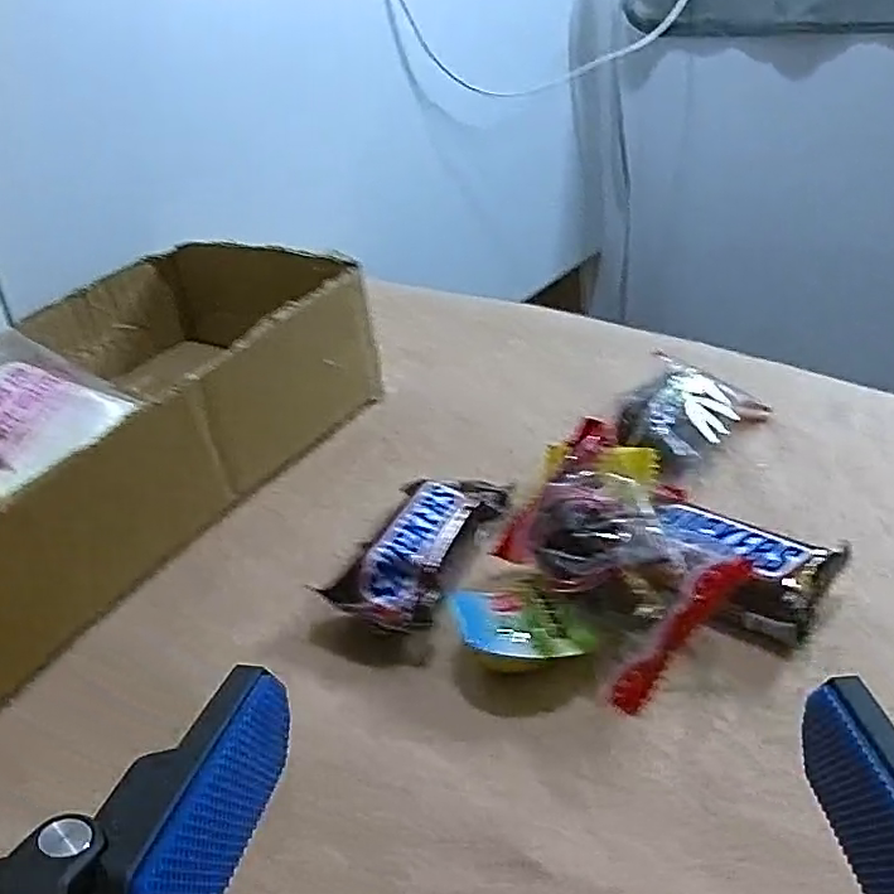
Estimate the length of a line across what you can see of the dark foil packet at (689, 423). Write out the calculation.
Physical size ≈ 3.6 cm
Edges: (652, 380), (714, 451)
Size in the image = √((714 − 652)² + (451 − 380)²) = 94 px
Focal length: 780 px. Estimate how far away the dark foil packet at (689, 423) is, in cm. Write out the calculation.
Depth = focal length × physical size ÷ size in the image = 780 × 3.6 ÷ 94 = 29.9 cm
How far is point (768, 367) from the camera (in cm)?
35.3
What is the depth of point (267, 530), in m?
0.281
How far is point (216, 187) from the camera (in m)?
0.424
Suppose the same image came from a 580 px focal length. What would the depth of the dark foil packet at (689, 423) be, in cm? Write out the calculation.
Depth = focal length × physical size ÷ size in the image = 580 × 3.6 ÷ 94 = 22.2 cm
